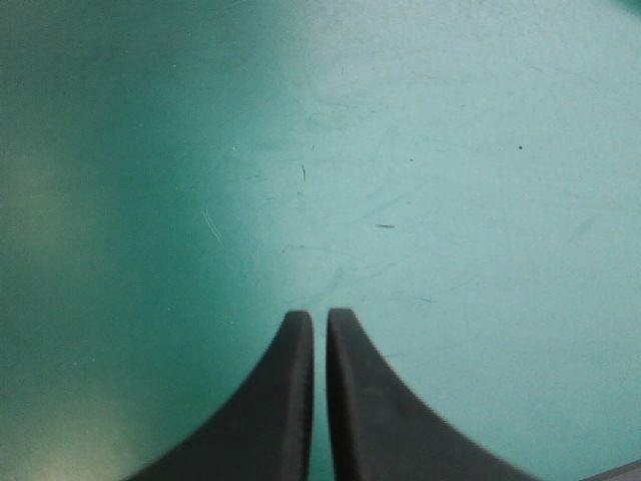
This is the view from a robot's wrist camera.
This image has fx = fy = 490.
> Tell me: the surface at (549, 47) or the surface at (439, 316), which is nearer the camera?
The surface at (439, 316).
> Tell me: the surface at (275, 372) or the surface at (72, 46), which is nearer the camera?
The surface at (275, 372).
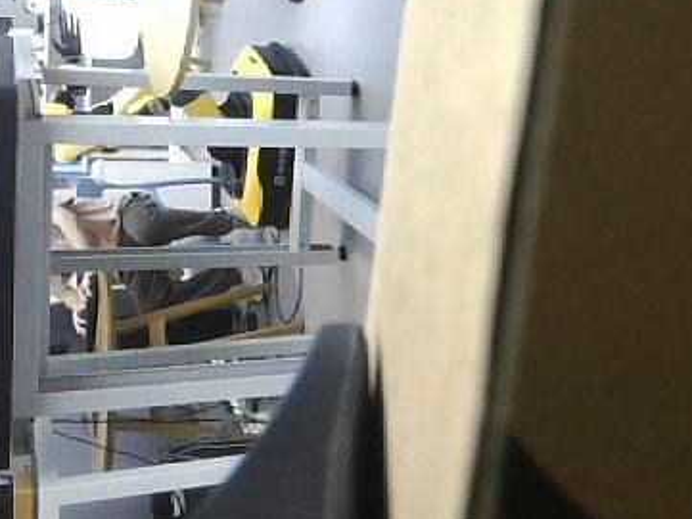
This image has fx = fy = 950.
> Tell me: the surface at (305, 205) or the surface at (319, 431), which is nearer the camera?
The surface at (319, 431).
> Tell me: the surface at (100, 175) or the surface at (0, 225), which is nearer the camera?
The surface at (0, 225).
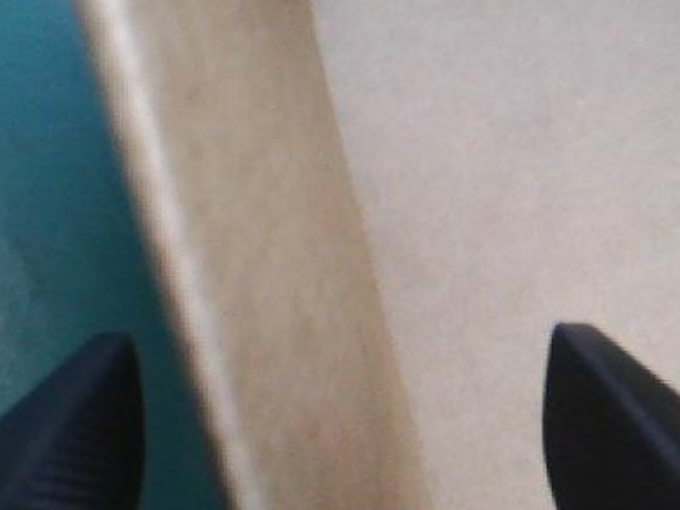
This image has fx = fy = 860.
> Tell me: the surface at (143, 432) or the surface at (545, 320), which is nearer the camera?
The surface at (143, 432).
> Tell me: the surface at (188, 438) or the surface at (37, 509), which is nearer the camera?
The surface at (37, 509).
